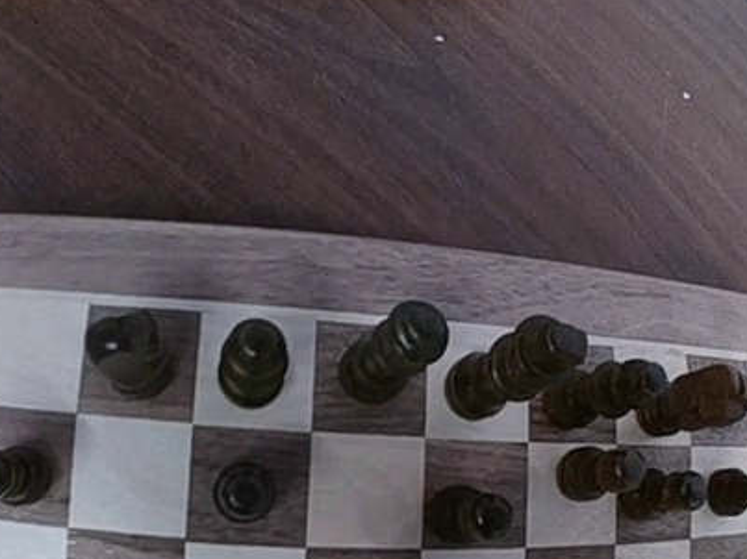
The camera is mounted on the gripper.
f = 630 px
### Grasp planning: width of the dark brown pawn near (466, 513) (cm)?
roughly 1.3 centimetres

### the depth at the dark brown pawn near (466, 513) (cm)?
roughly 14.0 centimetres

